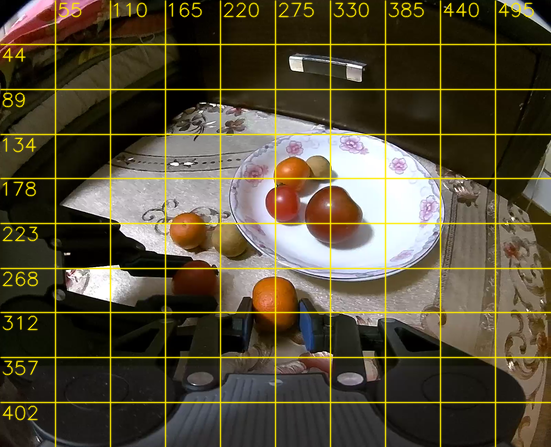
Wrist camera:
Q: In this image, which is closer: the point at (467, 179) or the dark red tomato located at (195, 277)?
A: dark red tomato located at (195, 277)
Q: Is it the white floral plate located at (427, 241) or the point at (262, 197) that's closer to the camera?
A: white floral plate located at (427, 241)
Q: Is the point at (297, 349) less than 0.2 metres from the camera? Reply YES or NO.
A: YES
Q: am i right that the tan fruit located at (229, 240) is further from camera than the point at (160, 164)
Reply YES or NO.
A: NO
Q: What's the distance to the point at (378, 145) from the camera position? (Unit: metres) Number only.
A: 0.237
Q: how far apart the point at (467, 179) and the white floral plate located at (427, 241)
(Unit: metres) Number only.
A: 0.153
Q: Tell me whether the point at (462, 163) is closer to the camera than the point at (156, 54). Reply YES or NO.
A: YES
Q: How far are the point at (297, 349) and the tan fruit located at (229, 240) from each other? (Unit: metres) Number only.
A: 0.091
